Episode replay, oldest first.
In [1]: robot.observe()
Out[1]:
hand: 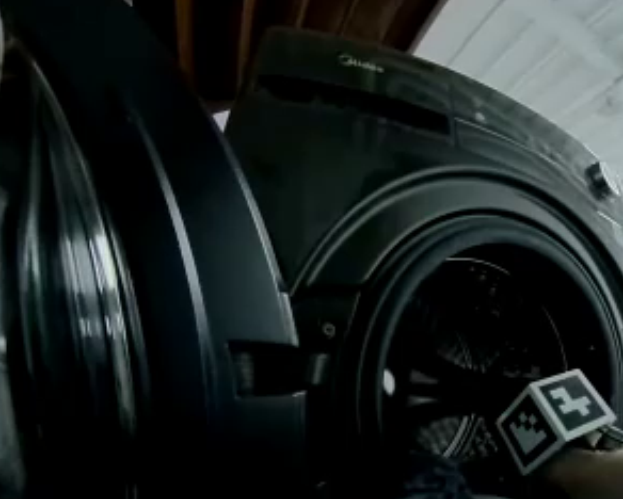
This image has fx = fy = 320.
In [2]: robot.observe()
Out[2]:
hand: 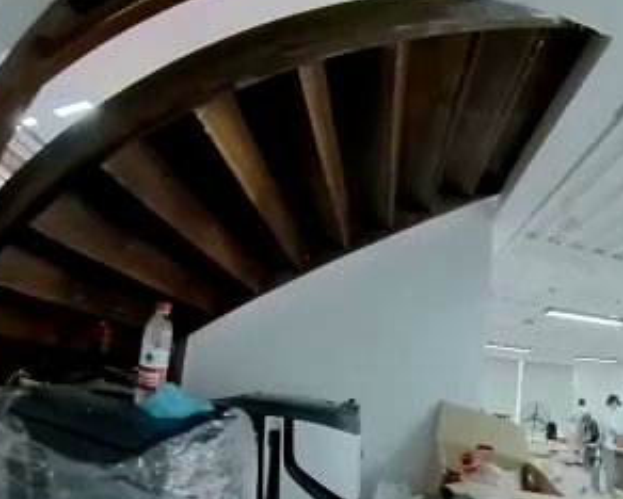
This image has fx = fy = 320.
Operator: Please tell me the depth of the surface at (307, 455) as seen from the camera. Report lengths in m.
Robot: The surface at (307, 455) sits about 1.095m away.
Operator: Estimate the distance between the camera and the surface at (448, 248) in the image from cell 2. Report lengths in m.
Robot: It's roughly 1.850m from the lens.
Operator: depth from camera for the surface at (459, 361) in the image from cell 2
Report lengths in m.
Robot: Close to 1.618m.
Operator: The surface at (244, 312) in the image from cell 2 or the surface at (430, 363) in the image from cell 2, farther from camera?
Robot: The surface at (244, 312) in the image from cell 2, I'd say.
